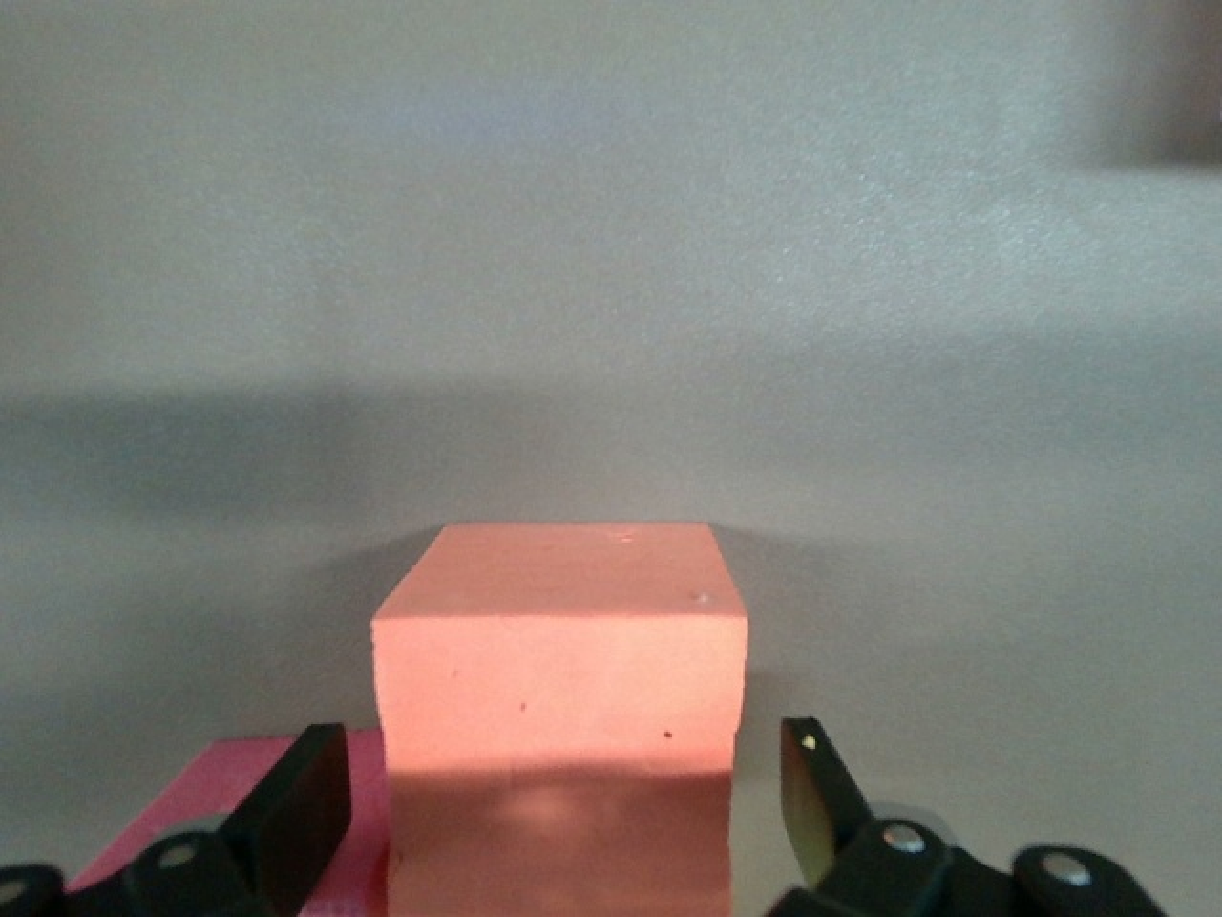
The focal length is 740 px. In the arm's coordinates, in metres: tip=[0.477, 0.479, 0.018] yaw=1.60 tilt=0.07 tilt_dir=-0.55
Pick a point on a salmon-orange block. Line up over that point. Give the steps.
Salmon-orange block: at (558, 746)
Spot straight below the gripper: (567, 730)
Gap right in the image: about 0.003 m
Gap up in the image: about 0.019 m (as if seen from straight overhead; perspective puts the point's pixel below the landing spot)
Image right, in the arm's axes = (cos(yaw), sin(yaw)) = (cos(1.60), sin(1.60)) = (-0.029, 1.000)
Image up, in the arm's axes = (-sin(yaw), cos(yaw)) = (-1.000, -0.029)
Move = gap right * image right + gap up * image up = 0.003 * (-0.029, 1.000) + 0.019 * (-1.000, -0.029) = (-0.019, 0.002) m
Target = tip + move = (0.477, 0.479) + (-0.019, 0.002) = (0.458, 0.481) m
Distance to move = sqrt((-0.019)^2 + 0.002^2) = 0.019 m
Lined up already (within 0.02 m)? 0.019 < 0.02, so yes
